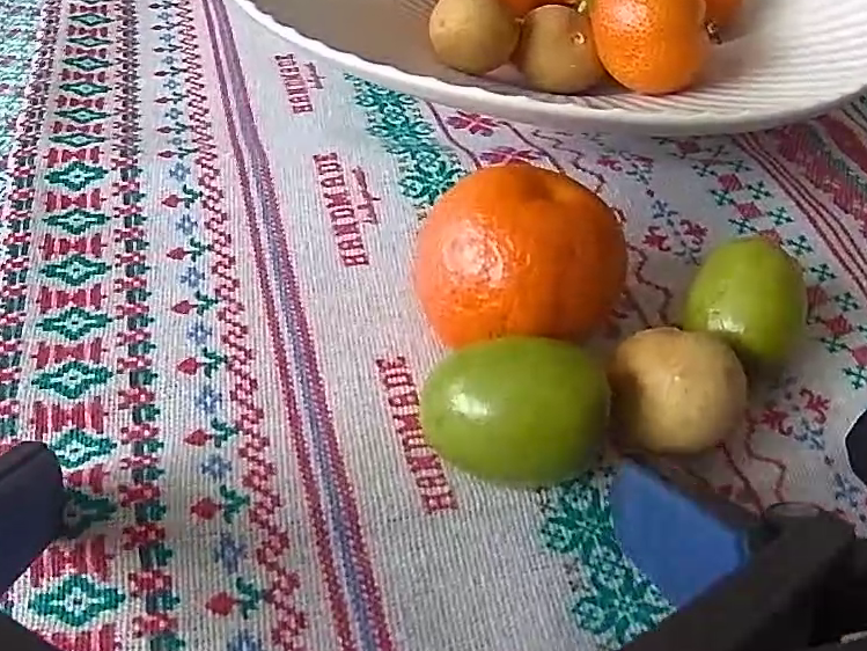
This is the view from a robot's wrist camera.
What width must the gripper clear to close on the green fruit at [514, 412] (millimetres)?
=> roughly 33mm
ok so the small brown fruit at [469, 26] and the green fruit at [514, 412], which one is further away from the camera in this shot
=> the small brown fruit
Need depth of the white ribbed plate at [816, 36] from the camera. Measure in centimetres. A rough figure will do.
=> It's roughly 23cm from the lens.
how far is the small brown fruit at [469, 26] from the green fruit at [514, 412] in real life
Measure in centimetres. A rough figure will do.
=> About 12cm, straight-line.
